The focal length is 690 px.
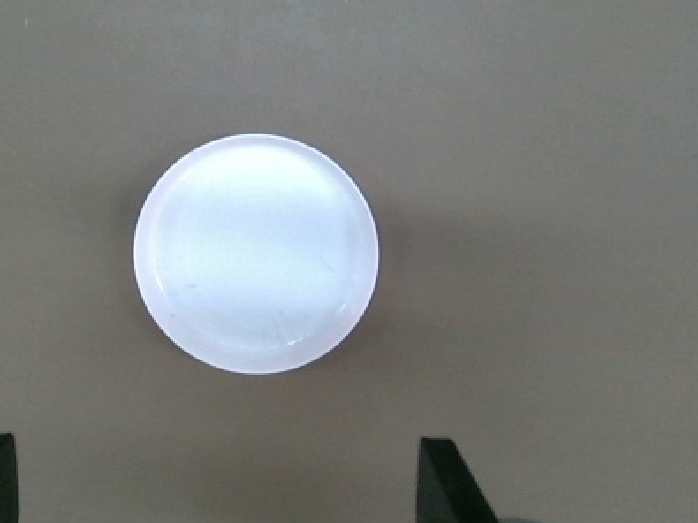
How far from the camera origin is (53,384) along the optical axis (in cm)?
54.4

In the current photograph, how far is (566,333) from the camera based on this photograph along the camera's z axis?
56.6cm

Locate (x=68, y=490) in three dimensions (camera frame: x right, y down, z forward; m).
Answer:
(-0.236, 0.192, 0.565)

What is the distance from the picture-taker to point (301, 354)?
1.773 ft

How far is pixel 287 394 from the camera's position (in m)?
0.561

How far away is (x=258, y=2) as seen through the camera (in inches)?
19.34

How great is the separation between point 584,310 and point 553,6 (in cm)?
23.4

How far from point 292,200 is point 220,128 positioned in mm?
78

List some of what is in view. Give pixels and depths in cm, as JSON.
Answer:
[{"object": "pink plate", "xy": [255, 253], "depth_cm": 53.0}]

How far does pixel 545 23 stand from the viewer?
512 mm

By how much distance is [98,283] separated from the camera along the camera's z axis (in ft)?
1.734

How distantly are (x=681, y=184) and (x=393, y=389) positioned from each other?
27.1 cm

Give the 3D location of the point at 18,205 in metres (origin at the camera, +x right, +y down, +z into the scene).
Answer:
(-0.260, -0.043, 0.510)

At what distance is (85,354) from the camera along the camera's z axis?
1.774 ft

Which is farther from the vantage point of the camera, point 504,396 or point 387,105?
point 504,396

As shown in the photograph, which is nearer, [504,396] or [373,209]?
[373,209]

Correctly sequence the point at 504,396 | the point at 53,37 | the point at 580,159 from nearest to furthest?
the point at 53,37
the point at 580,159
the point at 504,396

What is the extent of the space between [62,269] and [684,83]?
0.497m
